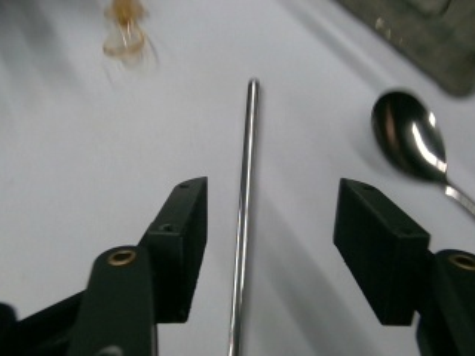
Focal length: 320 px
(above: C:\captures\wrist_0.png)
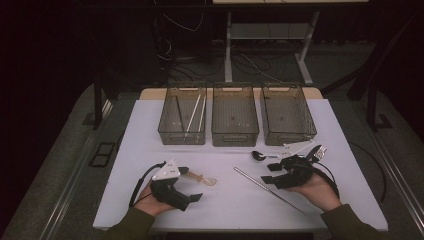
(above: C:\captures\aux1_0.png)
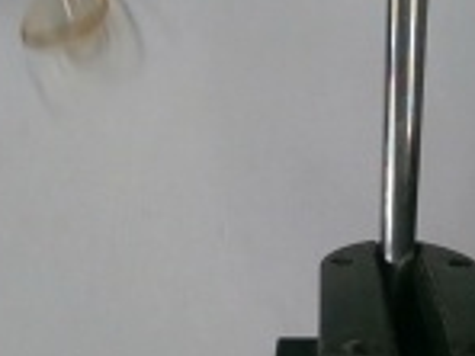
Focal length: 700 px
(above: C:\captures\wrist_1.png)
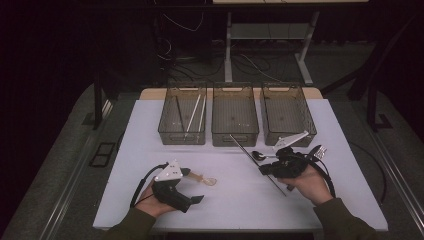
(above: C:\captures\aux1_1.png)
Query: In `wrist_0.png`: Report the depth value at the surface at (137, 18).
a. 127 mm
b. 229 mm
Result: b
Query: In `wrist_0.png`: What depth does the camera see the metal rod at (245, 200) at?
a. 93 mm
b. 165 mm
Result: b
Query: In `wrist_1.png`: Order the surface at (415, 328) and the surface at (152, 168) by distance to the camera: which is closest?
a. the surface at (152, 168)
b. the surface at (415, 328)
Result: b
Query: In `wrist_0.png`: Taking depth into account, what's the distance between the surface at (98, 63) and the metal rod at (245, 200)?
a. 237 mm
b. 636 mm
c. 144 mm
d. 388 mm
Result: c
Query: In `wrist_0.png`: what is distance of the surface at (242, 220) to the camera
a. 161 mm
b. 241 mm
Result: a
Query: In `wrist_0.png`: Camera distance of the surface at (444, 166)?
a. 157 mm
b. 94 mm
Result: a
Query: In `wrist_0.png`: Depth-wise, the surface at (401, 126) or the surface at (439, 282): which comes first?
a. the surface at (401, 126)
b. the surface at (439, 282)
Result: b
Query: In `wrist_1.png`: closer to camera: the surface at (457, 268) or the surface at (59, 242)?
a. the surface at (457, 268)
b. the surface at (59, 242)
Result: a
